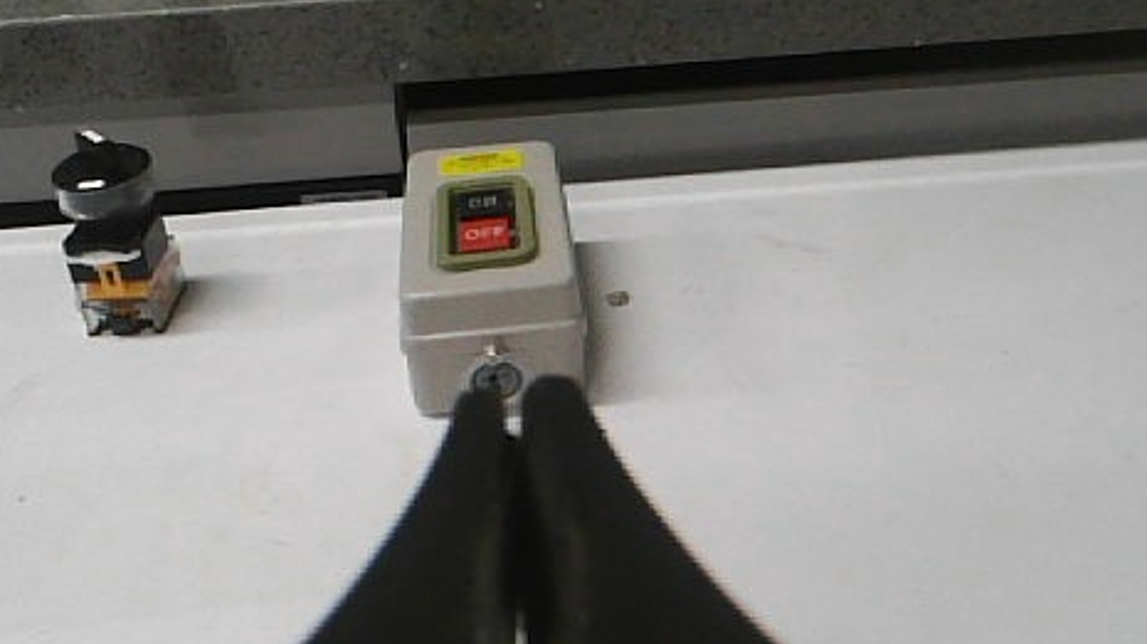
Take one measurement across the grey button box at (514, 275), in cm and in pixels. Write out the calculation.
Physical size ≈ 5.6 cm
Edges: (400, 284), (577, 271)
Size in the image = √((577 - 400)² + (284 - 271)²) = 177 px
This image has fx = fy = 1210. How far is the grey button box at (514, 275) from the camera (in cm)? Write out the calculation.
Distance from the camera = focal length × physical size / size in the image = 1210 × 5.6 / 177 = 38.3 cm
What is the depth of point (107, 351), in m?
0.446
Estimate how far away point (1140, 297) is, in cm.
43.1
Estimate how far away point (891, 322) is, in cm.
42.8
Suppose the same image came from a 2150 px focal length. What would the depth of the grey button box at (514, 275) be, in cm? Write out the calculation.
Distance from the camera = focal length × physical size / size in the image = 2150 × 5.6 / 177 = 68.0 cm
